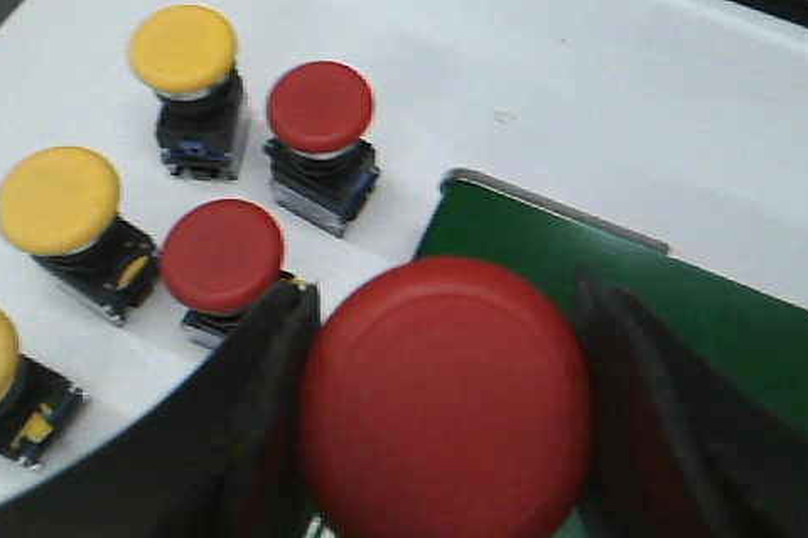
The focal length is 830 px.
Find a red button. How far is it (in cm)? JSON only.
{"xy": [446, 390], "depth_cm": 10.2}
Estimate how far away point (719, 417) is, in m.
0.084
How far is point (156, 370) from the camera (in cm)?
31.5
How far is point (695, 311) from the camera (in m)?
0.268
